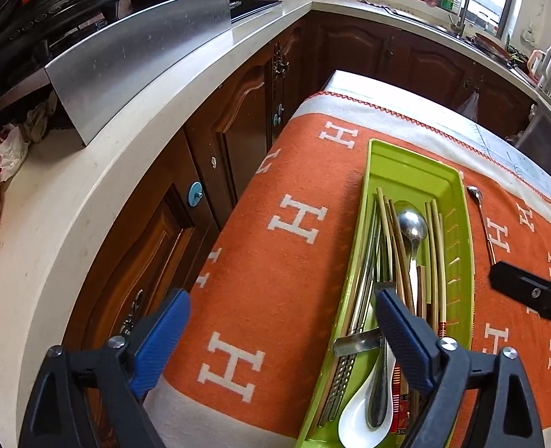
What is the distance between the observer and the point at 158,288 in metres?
0.31

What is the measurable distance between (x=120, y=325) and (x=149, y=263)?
87 mm

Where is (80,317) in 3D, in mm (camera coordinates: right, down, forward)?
(-178, 84, 160)

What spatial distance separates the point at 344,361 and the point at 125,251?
0.762ft

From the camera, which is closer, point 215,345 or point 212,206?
point 215,345

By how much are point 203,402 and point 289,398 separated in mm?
69

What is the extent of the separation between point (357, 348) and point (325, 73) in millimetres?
1047

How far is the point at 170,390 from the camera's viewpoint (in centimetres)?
15.6

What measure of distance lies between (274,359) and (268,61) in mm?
577

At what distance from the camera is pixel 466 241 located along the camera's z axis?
18.3 cm

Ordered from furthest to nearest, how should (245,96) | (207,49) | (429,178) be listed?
(245,96) > (207,49) > (429,178)

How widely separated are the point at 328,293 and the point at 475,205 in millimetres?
252

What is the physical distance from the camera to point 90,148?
0.549ft

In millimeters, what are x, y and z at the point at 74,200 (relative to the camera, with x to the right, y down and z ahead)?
(-149, -17, 138)

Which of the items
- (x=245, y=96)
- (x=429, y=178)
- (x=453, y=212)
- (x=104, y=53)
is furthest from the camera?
(x=245, y=96)

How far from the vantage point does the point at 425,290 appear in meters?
0.20

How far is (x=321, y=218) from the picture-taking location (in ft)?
0.80

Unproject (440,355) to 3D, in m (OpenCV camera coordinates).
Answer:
(0.055, 0.044, 0.060)

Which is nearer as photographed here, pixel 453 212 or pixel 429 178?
pixel 453 212

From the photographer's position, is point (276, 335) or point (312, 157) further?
point (312, 157)

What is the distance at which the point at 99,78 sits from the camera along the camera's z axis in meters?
0.15

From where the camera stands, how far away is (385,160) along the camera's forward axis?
0.26 meters

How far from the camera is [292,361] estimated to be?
0.17m
